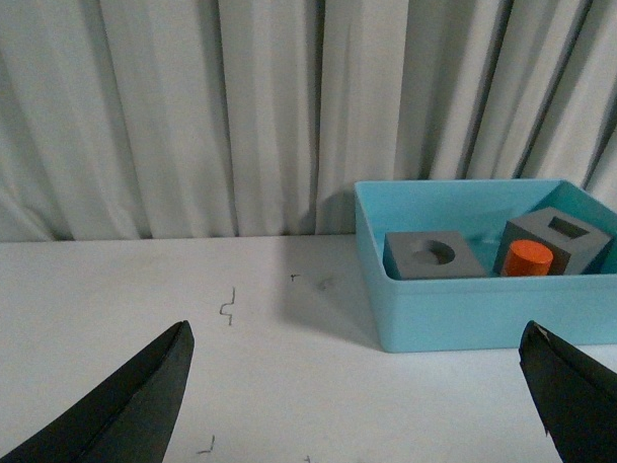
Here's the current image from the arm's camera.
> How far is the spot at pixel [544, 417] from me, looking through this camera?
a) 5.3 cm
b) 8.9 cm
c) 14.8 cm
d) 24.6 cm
b) 8.9 cm
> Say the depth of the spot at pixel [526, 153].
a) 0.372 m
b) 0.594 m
b) 0.594 m
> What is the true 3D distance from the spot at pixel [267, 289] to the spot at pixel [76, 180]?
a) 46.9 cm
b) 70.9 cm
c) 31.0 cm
c) 31.0 cm
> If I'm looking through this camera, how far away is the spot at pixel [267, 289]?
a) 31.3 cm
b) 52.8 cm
b) 52.8 cm
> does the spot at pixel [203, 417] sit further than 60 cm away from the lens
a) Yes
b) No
b) No
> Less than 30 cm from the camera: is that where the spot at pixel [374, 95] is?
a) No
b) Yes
a) No
